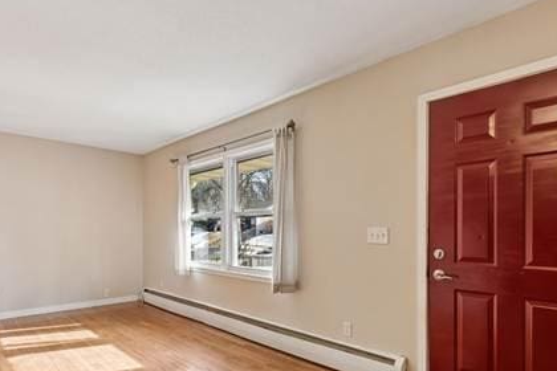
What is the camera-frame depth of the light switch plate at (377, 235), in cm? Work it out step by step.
Edges: (366, 235), (389, 235)
Physical span across the view ~ 17.5 cm
Span in the image = 389 - 366 = 23 px
Focal length ~ 390 px
Distance = focal length * physical span / span in the image = 390 * 17.5 / 23 = 296.7 cm
